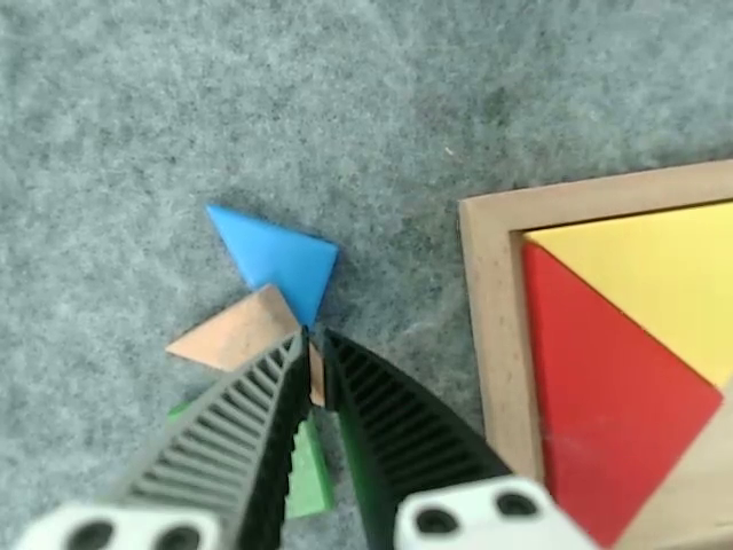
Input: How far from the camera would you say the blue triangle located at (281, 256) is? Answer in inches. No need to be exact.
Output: Around 5 inches
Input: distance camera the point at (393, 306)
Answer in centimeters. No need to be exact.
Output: Around 14 centimeters
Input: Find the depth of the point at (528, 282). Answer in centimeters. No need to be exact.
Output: Around 13 centimeters
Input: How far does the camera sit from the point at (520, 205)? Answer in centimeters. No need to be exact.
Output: Around 13 centimeters
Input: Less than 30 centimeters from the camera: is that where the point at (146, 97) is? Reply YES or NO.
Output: YES
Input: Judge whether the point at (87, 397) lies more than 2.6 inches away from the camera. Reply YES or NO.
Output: YES
